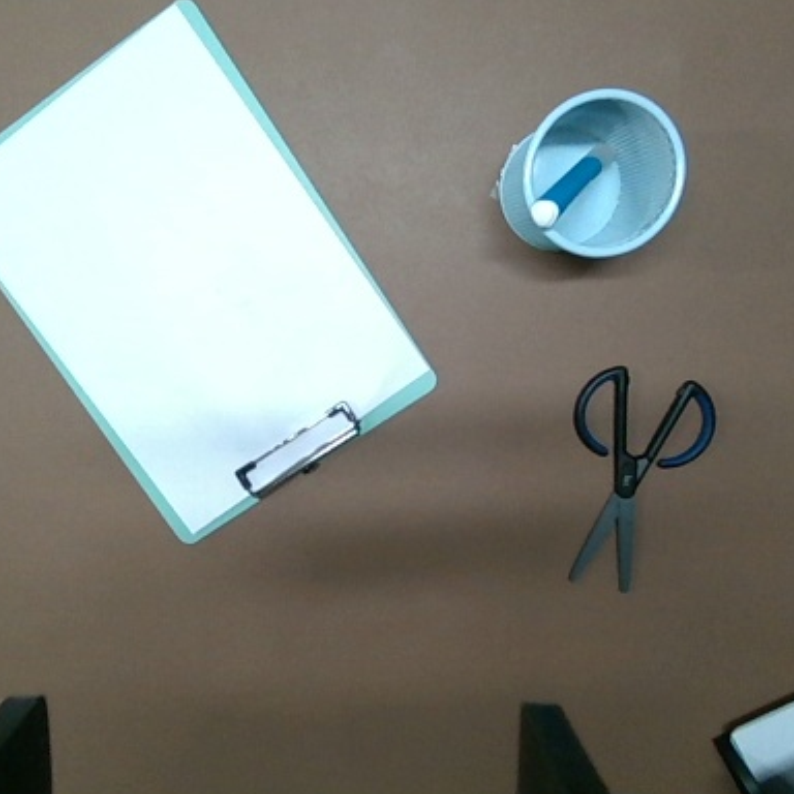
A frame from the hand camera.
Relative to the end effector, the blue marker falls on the right.
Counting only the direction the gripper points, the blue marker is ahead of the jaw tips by 0.33 m.
